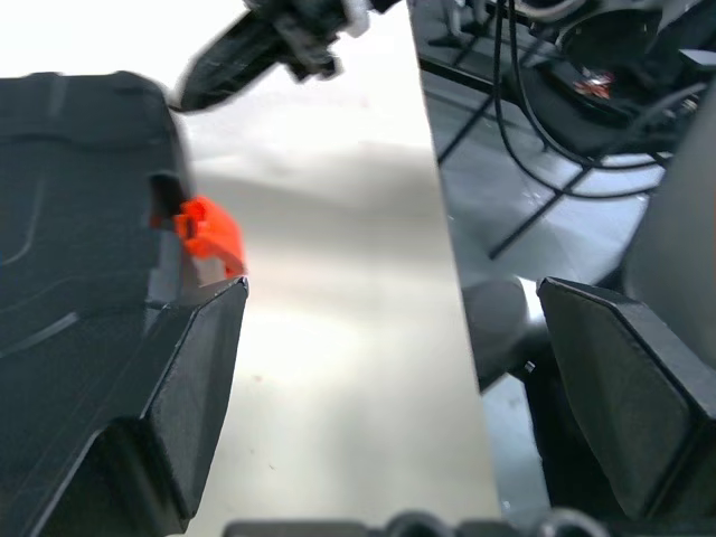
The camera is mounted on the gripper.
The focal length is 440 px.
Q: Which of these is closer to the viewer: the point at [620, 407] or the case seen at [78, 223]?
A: the point at [620, 407]
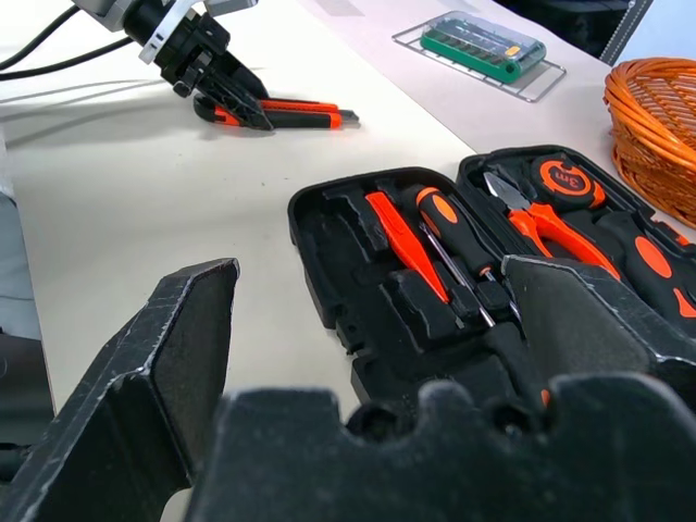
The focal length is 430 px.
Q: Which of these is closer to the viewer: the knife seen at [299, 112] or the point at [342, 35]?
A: the knife seen at [299, 112]
